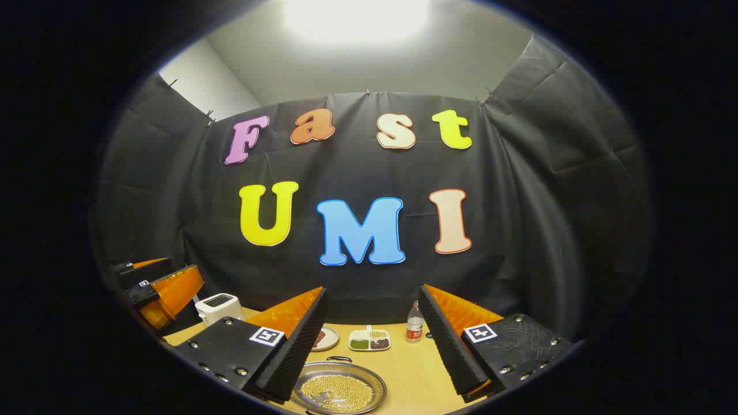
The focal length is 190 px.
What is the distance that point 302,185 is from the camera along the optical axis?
0.73 metres

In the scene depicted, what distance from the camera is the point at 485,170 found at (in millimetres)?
724

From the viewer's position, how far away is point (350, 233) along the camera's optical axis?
2.335ft

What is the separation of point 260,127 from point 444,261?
3.802ft

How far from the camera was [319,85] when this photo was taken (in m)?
1.98

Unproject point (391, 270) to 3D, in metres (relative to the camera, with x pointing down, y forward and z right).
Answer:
(0.259, 0.697, 0.083)

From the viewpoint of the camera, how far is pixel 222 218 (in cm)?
69.7

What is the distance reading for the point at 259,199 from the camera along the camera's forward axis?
2.358 feet

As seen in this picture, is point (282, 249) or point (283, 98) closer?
point (282, 249)

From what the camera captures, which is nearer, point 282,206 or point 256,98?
point 282,206

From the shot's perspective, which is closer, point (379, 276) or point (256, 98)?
point (379, 276)

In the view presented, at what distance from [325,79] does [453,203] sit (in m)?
2.53

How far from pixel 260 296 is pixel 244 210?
46.4 centimetres

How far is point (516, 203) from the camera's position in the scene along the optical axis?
25.30 inches

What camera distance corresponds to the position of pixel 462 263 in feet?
2.25

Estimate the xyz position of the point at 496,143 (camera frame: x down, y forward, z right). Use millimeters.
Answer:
(-385, 699, 626)

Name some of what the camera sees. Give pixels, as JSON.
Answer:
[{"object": "handle", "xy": [339, 358]}]

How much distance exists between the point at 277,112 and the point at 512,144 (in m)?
1.25
